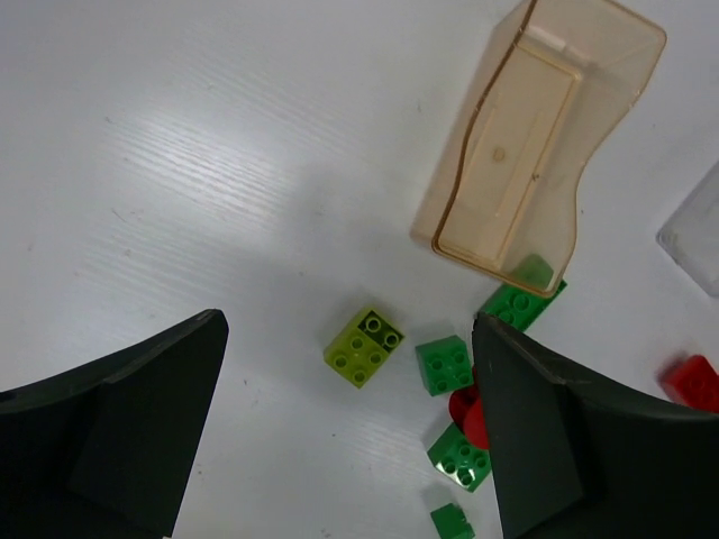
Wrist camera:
Prompt: If the robot's other arm moved the tan container at (567, 64) into line with this gripper, toward which side of the image would it move it?
A. right
B. left
Response: B.

Prompt: which way does the tan container at (567, 64) need to move to get to the green lego at (367, 339)? left or right?
A. right
B. left
Response: B.

Prompt: Which way — right or left — should the gripper move to back off from the green brick at (465, 463)?
A. right
B. left
Response: B.

Prompt: Starting at the green brick at (465, 463) in the picture, would you move down or up to reach the green lego at (367, 339)?
A. up
B. down
Response: A.

Prompt: Ignoring left and right, is the tan container at (567, 64) up or down from the green brick at (465, 463) in the picture?
A. down
B. up
Response: B.

